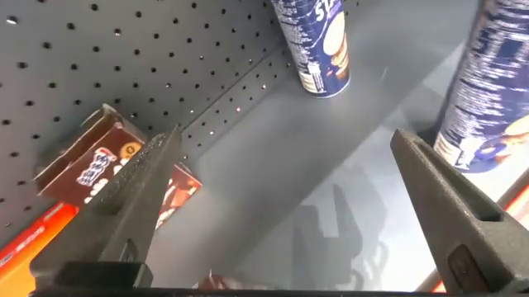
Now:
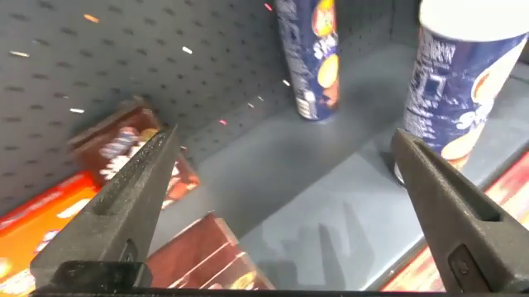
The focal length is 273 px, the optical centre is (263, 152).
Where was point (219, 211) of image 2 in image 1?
[227, 216]
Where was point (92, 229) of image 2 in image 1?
on the gripper
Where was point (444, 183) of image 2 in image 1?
on the gripper
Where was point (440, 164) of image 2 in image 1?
on the gripper
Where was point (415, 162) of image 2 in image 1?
on the gripper
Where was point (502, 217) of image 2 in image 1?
on the gripper
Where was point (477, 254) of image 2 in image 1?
on the gripper
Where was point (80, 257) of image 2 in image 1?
on the gripper
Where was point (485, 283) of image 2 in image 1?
on the gripper
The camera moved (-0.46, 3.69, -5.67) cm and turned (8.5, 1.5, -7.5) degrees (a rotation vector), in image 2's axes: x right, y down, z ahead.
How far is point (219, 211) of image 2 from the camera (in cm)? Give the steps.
Same point in image 1: (227, 216)
Lens distortion: small
Without the rotation = (227, 216) rotated by (-8.5, -1.5, 7.5) degrees = (207, 255)
Shift in y = 255 - 211 = 44 px
Pixels from centre = 255 - 152 = 103 px
Depth = (focal length × move down - pixels from centre × move ahead) / shift = (273 × 3.69 - 103 × (-5.67)) / 44 = (1007.37 - (-584.01)) / 44 = 1591.38 / 44 = 36.2 cm
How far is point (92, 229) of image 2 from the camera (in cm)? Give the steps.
Same point in image 1: it moves with the camera, so can't triangulate
Estimated depth ≈ 7.0 cm
